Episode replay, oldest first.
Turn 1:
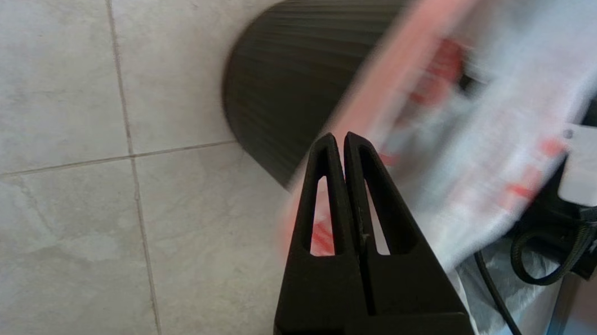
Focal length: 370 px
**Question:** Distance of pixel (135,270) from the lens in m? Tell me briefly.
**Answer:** Roughly 0.401 m.

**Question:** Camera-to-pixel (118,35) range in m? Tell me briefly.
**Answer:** Looks like 0.328 m.

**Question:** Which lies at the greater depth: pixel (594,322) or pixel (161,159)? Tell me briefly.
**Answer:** Pixel (594,322), I'd say.

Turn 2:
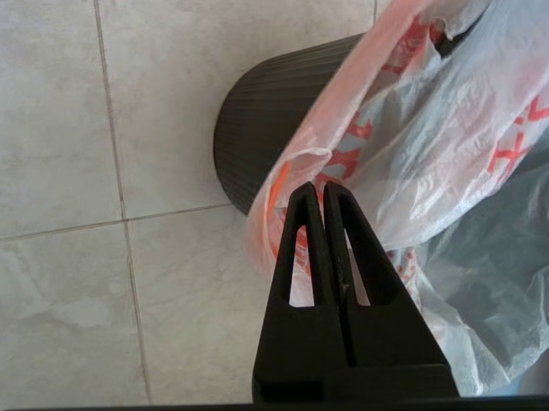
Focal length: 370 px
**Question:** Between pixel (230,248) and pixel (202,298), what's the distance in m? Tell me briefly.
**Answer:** roughly 0.066 m

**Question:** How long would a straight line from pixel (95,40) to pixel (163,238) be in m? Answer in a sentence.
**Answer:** That's roughly 0.190 m.

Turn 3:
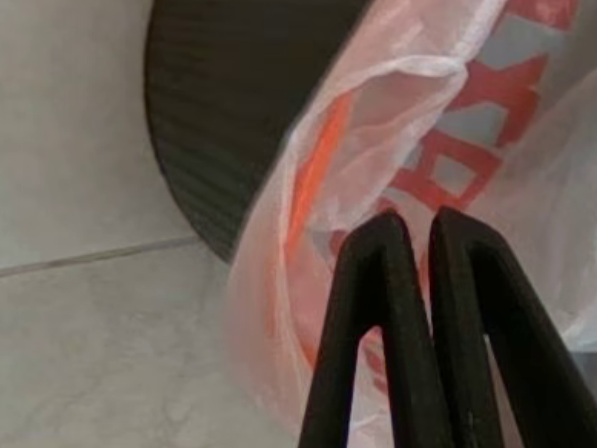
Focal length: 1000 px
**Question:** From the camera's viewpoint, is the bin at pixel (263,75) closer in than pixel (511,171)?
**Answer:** no

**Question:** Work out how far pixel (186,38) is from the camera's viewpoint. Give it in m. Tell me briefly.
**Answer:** Estimated at 0.343 m.

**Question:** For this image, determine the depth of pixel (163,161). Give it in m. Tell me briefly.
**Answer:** Approximately 0.381 m.

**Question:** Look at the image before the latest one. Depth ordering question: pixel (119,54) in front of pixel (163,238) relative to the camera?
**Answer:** yes

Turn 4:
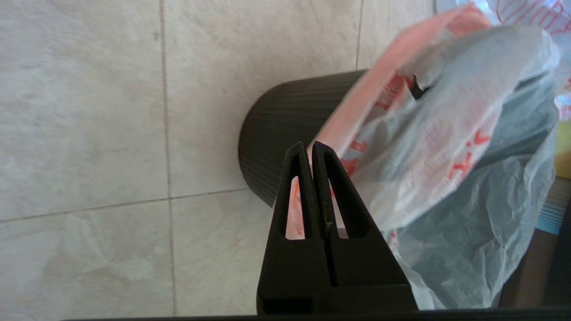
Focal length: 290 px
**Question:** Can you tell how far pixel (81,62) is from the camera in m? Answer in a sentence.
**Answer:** It's 0.304 m away.

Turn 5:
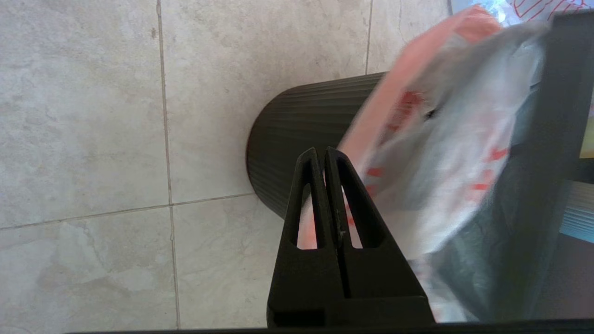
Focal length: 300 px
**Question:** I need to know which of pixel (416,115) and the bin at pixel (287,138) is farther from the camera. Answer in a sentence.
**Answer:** The bin at pixel (287,138), it's more distant.

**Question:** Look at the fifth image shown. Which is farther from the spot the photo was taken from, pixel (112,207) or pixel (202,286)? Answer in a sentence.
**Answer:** It would be pixel (202,286).

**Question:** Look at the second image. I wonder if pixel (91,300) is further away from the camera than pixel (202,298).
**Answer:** no

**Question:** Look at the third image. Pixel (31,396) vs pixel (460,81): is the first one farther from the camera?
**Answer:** yes

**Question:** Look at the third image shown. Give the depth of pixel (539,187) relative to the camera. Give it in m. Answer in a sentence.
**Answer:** The depth is 0.143 m.

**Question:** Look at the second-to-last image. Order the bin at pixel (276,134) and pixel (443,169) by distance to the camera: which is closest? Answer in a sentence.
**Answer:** Pixel (443,169) is closer.

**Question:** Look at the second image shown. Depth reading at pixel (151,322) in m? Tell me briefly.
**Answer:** 0.406 m from the camera.

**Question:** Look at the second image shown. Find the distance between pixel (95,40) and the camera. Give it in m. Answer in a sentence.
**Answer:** The depth is 0.321 m.

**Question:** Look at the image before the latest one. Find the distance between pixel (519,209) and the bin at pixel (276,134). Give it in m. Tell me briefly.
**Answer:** Roughly 0.262 m.

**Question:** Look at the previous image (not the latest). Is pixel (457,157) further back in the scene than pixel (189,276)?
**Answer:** no

